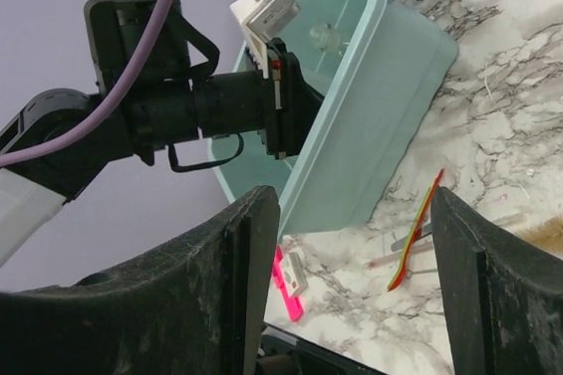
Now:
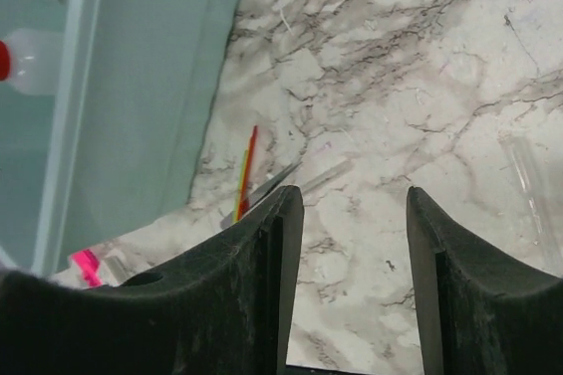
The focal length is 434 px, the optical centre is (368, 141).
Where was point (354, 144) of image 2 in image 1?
[529, 200]
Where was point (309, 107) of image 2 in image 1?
[494, 161]
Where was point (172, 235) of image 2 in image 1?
[348, 246]
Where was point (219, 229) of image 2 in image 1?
[390, 250]
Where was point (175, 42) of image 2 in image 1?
[399, 90]
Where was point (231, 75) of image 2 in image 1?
[430, 123]
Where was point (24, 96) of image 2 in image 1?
hidden
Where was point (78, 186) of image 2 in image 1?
[309, 182]
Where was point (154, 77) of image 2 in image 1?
[379, 113]
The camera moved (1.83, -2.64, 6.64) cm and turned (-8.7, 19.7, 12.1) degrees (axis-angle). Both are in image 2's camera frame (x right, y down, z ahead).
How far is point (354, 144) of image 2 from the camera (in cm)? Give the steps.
Match in image 1: (529, 200)
Lens distortion: small
Corrected for the turn = (529, 200) rotated by (8.7, -19.7, -12.1) degrees = (375, 115)
Parallax in y = 115 - 144 = -29 px
Pixels from centre = 115 - 141 = -26 px
Depth = (focal length × move down - pixels from centre × move ahead) / parallax = (434 × (-2.64) - (-26) × 6.64) / (-29) = (-1145.76 - (-172.64)) / (-29) = -973.12 / (-29) = 33.6 cm
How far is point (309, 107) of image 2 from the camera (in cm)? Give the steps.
Match in image 1: (494, 161)
Lens distortion: small
Corrected for the turn = (494, 161) rotated by (8.7, -19.7, -12.1) degrees = (337, 85)
Parallax in x = 337 - 309 = 28 px
Pixels from centre = 337 - 368 = -31 px
Depth = (focal length × move right - pixels from centre × move ahead) / parallax = (434 × 1.83 - (-31) × 6.64) / 28 = (794.22 - (-205.84)) / 28 = 1000.06 / 28 = 35.7 cm
